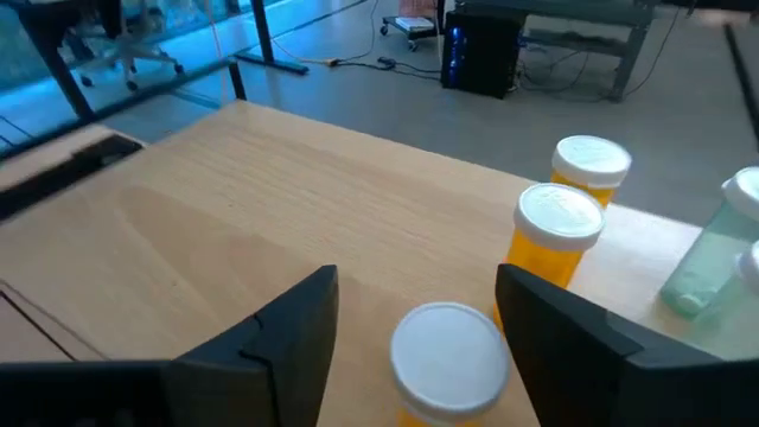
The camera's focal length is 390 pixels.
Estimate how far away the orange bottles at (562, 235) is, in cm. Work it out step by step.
True size ~ 2.5 cm
Edge pixels: (514, 214), (590, 247)
Size in the image = sqrt((590 - 514)**2 + (247 - 214)**2) = 83 px
Distance = focal length * true size / size in the image = 390 * 2.5 / 83 = 11.7 cm
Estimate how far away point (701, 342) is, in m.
0.15
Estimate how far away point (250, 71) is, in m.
2.89
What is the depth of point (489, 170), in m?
0.24
